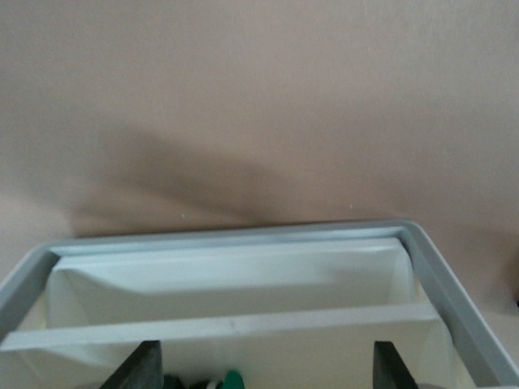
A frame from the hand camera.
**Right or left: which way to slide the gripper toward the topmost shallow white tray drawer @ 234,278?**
left

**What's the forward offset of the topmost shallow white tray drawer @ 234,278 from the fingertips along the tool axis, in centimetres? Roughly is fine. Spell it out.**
eleven centimetres

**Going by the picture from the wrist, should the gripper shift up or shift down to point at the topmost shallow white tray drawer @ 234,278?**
up

